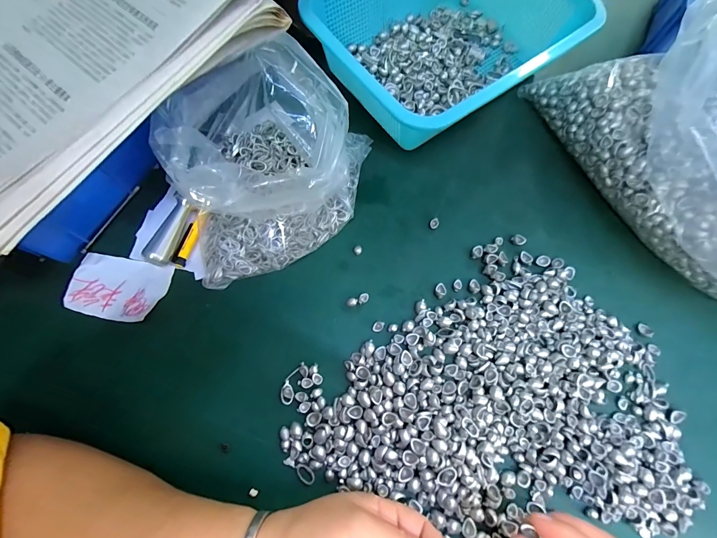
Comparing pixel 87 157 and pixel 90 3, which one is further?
pixel 90 3

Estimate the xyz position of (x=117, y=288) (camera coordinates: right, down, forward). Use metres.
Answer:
(-0.208, 0.017, 0.293)

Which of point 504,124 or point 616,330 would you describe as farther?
point 504,124

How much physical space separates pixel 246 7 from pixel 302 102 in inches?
2.78

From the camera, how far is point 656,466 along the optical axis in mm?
265

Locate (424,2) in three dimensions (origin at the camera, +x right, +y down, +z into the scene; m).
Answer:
(0.077, -0.311, 0.396)

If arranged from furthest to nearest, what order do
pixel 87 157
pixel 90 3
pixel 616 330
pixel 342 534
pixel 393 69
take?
pixel 393 69 > pixel 616 330 > pixel 90 3 > pixel 87 157 > pixel 342 534

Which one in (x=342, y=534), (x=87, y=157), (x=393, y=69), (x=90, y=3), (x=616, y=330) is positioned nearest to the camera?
(x=342, y=534)

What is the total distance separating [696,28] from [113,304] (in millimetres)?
509

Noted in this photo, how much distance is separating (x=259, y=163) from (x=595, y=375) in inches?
13.39

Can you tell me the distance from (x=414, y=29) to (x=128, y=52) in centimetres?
30.2

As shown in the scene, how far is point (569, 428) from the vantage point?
276 millimetres

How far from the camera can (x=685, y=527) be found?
0.846 feet

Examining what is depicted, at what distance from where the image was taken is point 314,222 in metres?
0.302

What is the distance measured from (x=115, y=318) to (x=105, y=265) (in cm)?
5.1

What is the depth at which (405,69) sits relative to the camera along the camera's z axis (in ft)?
1.205

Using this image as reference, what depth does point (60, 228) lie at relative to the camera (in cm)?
26.8

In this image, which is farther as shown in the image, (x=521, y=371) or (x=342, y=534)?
(x=521, y=371)

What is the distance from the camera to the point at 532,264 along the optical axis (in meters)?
0.324

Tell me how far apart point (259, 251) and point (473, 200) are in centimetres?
21.6

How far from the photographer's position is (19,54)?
22.4 centimetres

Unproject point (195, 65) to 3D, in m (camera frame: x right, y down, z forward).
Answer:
(-0.111, -0.139, 0.231)

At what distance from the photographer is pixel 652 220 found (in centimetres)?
29.9
